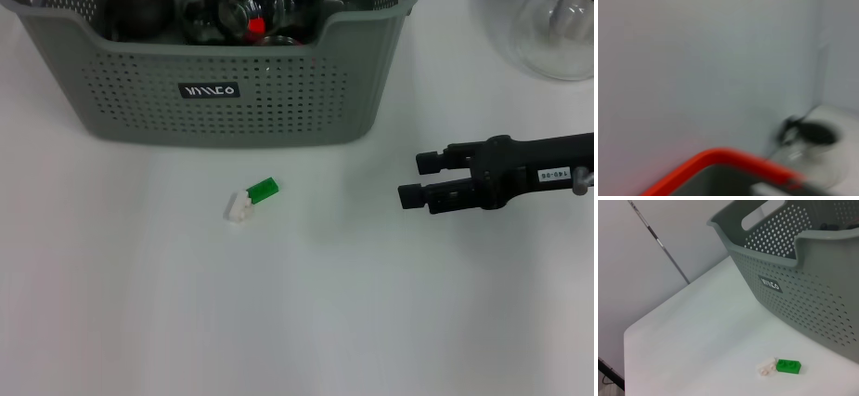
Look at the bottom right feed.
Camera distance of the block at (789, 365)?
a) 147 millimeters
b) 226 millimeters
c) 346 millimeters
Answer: c
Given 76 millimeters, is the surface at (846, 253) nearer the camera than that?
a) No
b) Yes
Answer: a
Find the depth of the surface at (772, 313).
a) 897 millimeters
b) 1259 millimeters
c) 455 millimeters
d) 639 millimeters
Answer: c
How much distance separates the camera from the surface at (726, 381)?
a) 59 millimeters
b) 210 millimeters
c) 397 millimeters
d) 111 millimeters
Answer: c
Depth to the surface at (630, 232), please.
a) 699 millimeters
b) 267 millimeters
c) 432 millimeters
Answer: a
